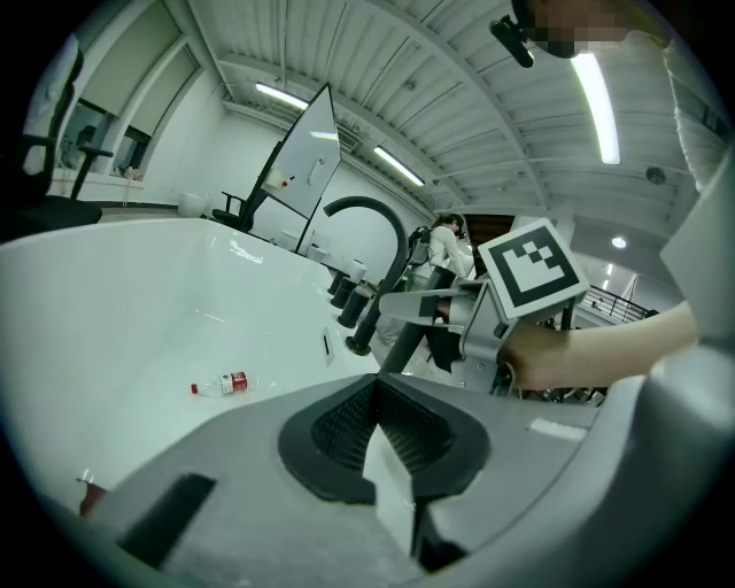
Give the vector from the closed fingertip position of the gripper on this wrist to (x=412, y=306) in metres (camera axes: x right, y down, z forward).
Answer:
(0.034, -0.038, 0.065)

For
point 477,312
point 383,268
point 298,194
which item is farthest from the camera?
point 383,268

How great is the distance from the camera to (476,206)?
9.971 feet

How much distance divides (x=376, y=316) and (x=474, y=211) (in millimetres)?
4031

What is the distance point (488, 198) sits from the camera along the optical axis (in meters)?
2.833

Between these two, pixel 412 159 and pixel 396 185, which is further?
pixel 396 185

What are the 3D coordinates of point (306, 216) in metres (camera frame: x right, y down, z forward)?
(-0.773, -0.869, 1.860)

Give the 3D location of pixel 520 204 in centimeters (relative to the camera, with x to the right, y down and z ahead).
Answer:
(260.1, -150.7, 229.9)

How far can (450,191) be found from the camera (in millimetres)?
3060

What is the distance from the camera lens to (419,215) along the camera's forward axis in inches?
181.34

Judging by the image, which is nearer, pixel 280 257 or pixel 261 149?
pixel 280 257

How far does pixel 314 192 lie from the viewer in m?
1.702

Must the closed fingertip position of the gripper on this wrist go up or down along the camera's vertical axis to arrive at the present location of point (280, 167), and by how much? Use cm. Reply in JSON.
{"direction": "up", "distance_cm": 87.0}

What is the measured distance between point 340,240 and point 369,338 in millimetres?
4094

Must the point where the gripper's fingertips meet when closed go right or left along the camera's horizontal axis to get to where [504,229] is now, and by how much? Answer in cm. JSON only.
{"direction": "right", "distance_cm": 270.5}

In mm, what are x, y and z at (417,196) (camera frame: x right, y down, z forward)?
(1231, -2568, 4322)

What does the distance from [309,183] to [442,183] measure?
2679mm

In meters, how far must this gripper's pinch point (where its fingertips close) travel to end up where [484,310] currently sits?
0.085

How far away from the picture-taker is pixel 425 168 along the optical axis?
2.764 m

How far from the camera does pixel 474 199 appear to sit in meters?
3.166

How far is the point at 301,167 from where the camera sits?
117.7 centimetres

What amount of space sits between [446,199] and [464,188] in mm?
698

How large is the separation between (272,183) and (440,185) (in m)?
3.356

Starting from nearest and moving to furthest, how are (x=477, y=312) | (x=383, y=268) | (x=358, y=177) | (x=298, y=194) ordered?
(x=477, y=312) → (x=298, y=194) → (x=358, y=177) → (x=383, y=268)

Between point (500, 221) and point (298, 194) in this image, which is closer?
point (298, 194)

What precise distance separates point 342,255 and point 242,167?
3.139m

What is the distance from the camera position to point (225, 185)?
8.980 feet
